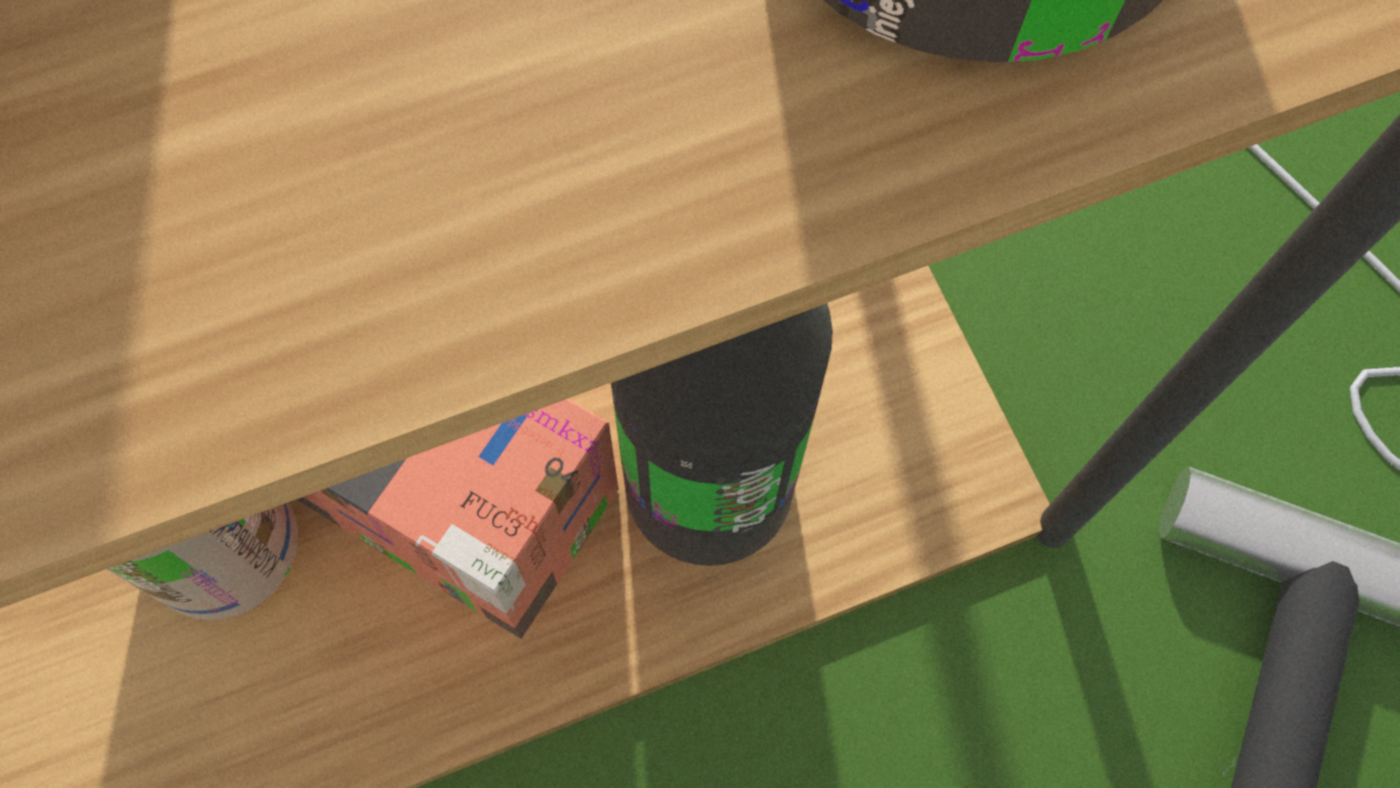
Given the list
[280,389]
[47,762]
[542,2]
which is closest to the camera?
[280,389]

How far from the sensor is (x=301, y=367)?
191 mm

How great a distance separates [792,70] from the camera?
0.684 feet

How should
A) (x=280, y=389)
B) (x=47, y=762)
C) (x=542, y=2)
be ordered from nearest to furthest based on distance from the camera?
(x=280, y=389) → (x=542, y=2) → (x=47, y=762)

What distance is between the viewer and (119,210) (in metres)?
0.199

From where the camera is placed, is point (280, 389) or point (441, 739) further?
point (441, 739)

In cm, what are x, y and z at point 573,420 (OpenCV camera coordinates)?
(-3.9, 0.8, 42.5)

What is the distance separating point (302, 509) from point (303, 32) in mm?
306

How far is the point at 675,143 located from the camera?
0.669ft

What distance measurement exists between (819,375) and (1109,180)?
0.159 m

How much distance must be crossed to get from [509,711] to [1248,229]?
0.336 metres

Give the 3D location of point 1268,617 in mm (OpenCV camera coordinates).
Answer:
(200, 79, 490)

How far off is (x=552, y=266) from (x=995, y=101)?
0.071 meters

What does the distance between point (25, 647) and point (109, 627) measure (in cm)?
2.8

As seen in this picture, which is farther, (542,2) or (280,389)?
(542,2)

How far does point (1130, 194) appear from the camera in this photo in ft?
1.799

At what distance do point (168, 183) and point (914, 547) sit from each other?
13.21 inches

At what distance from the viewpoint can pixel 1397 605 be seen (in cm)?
47.0

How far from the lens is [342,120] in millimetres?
205

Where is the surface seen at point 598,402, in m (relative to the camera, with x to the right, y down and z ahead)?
(-0.037, 0.003, 0.505)

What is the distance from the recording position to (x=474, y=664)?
471 millimetres

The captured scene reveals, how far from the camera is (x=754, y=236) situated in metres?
0.199
